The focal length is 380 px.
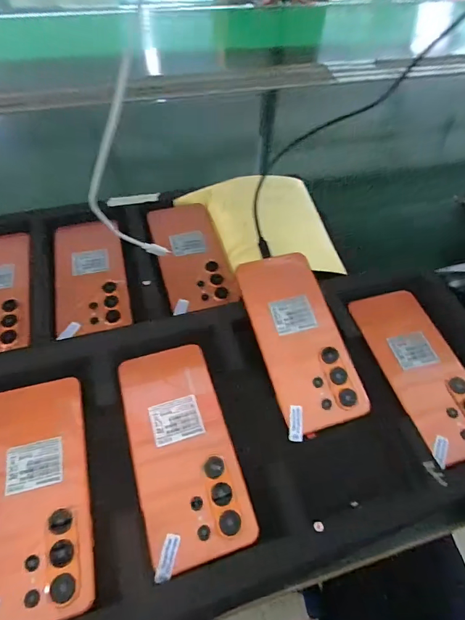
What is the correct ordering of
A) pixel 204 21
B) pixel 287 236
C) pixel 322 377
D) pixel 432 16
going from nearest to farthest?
1. pixel 322 377
2. pixel 287 236
3. pixel 204 21
4. pixel 432 16

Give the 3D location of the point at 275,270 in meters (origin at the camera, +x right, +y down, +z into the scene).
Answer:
(0.043, -0.039, 0.378)

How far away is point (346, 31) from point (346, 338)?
1.426 metres

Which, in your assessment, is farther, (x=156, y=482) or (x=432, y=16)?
(x=432, y=16)

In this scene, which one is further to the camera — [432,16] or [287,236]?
[432,16]

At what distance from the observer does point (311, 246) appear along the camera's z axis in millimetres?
462

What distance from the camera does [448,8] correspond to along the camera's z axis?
1.518 meters

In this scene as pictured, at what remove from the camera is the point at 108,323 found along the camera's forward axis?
0.403 meters

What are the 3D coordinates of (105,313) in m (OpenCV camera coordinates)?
(-0.138, 0.004, 0.411)

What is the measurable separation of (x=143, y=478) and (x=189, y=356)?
0.359ft

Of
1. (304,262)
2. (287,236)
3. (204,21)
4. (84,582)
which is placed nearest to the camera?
(84,582)

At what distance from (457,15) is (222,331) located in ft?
6.228

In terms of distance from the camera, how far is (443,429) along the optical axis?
0.330m

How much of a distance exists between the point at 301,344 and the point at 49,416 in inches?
8.86

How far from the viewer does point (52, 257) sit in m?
0.448

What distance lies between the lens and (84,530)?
27.0 centimetres

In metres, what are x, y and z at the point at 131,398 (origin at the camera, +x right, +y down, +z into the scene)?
(-0.087, 0.076, 0.327)

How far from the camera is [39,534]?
266 mm

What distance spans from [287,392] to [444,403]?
14.4 centimetres

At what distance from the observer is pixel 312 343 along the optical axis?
35.3 centimetres

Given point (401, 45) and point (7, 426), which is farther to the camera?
point (401, 45)

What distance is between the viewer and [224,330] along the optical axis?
14.35 inches

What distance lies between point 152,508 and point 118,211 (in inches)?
14.20
